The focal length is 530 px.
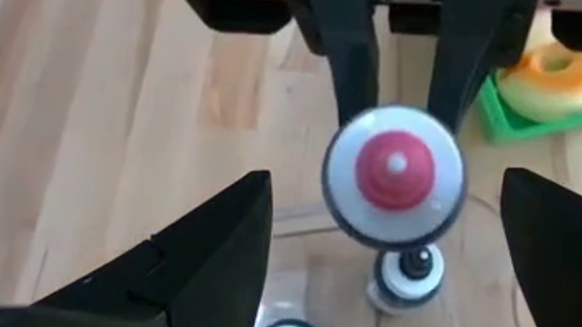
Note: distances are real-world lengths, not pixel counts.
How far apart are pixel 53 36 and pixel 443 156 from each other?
0.387m

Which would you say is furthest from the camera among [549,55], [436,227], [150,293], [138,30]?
[138,30]

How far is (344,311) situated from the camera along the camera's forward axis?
1.115 feet

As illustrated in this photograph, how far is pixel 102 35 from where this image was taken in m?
0.414

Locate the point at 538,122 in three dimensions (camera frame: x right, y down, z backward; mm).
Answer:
(163, -26, -335)

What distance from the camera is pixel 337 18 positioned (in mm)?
179

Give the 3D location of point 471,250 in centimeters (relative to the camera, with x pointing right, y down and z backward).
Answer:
(11.8, 5.7, -34.5)

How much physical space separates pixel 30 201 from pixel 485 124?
312 mm

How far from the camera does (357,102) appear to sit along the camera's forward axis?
0.176m

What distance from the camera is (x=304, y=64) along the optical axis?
1.300ft

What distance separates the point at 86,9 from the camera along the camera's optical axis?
0.423 meters

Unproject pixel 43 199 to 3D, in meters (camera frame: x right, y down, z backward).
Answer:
(-0.162, 0.023, -0.376)

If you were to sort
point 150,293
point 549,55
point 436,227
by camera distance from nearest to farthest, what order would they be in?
1. point 150,293
2. point 436,227
3. point 549,55

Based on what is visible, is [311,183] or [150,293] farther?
[311,183]

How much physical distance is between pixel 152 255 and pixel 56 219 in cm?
32.6

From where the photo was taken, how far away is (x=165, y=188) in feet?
1.224

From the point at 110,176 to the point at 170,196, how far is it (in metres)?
0.043

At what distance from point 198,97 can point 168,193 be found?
71mm

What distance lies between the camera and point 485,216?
35.1cm

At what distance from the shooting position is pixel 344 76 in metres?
0.178

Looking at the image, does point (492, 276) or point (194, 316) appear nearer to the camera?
point (194, 316)

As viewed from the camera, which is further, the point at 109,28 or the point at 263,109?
the point at 109,28

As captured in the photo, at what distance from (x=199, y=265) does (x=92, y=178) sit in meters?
0.330
